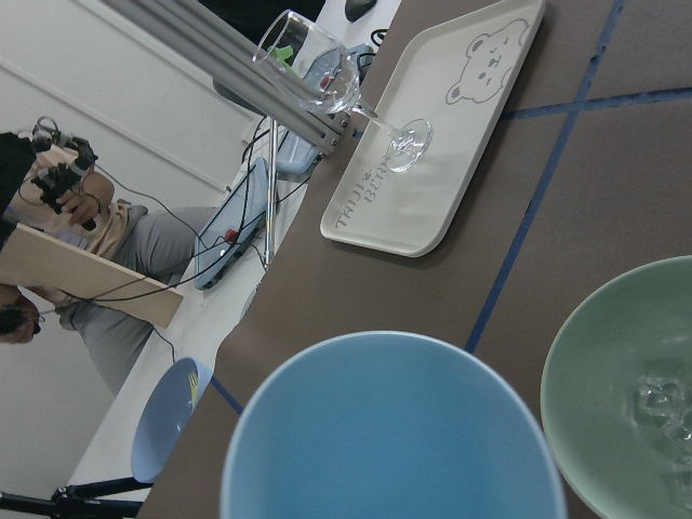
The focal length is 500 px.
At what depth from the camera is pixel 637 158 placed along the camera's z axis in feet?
1.22

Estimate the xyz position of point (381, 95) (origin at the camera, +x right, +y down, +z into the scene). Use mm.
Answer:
(49, -238, 718)

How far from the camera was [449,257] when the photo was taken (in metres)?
0.46

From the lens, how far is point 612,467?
25.1cm

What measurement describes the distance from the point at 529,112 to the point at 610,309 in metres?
0.26

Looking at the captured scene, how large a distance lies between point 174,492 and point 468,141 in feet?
1.70

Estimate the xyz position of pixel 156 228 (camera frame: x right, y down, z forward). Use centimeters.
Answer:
(-50.1, -8.9, 132.5)

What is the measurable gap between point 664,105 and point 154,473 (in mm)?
689

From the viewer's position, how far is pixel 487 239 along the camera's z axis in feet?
1.43

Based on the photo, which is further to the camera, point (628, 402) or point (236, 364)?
point (236, 364)

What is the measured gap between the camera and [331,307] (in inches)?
21.74

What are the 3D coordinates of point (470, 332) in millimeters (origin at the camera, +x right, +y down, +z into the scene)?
(99, 56, 401)

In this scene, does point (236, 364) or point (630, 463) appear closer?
point (630, 463)

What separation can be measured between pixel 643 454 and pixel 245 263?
83.4 centimetres

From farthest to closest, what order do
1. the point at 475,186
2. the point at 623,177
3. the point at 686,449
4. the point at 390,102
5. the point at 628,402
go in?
1. the point at 390,102
2. the point at 475,186
3. the point at 623,177
4. the point at 628,402
5. the point at 686,449

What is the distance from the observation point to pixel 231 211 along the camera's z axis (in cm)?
113.3

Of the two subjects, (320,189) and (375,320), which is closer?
(375,320)

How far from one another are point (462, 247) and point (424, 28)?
1.390 ft

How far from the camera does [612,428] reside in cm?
27.0

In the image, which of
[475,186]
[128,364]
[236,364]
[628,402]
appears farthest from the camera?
[128,364]

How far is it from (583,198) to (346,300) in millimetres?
254

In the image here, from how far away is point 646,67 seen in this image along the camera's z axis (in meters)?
0.41

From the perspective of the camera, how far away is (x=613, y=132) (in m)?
0.40
